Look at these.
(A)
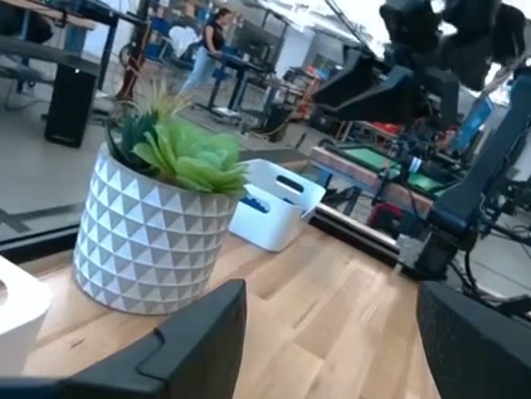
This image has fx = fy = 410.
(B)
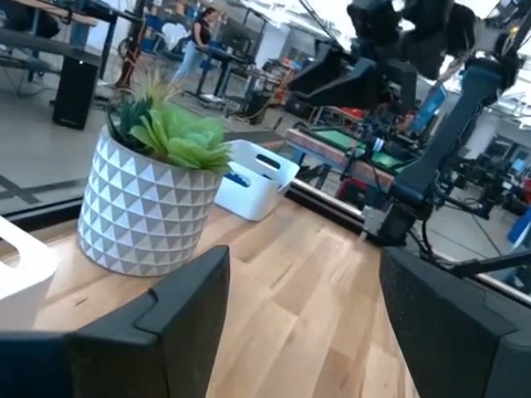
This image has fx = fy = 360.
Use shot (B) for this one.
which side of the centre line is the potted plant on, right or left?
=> Left
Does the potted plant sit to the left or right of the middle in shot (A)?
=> Left
